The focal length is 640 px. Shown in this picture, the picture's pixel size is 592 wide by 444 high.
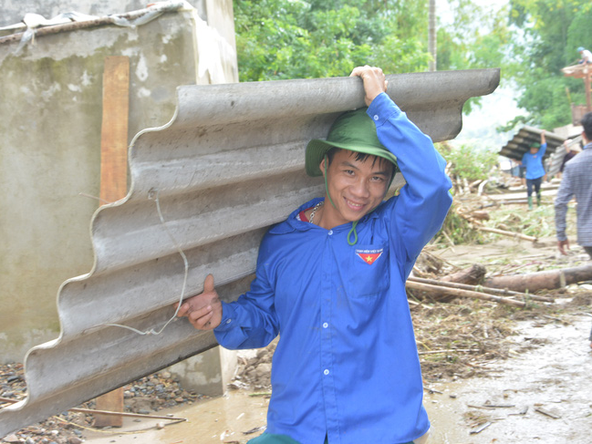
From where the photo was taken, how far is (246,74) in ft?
40.6

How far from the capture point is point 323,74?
14.2 metres

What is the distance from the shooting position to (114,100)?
4526mm

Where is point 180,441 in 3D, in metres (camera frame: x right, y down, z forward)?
(-0.75, 1.43, 4.18)

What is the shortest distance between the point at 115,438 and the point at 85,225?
5.05 feet

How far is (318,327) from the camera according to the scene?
224 cm

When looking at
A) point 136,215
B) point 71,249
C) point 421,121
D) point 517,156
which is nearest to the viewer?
point 136,215

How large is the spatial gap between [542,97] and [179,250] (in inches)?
1648

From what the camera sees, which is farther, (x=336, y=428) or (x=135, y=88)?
(x=135, y=88)

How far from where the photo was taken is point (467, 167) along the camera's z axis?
59.9ft

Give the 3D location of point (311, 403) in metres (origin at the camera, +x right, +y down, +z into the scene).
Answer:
(0.05, 0.62, 2.18)

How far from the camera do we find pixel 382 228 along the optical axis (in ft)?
7.59

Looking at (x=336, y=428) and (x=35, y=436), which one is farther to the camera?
(x=35, y=436)

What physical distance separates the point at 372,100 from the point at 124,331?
113cm

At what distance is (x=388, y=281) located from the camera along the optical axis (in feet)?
7.50

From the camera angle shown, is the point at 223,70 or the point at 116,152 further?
the point at 223,70

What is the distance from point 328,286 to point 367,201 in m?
0.34

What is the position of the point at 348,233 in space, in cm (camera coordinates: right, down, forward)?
(19, 4, 232)

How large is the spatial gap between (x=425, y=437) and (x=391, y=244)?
681mm

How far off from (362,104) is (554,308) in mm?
5737

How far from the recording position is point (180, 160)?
5.90 feet

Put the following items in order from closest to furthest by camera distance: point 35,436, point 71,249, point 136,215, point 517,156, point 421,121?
point 136,215 < point 421,121 < point 35,436 < point 71,249 < point 517,156

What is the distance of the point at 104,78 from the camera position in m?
4.54
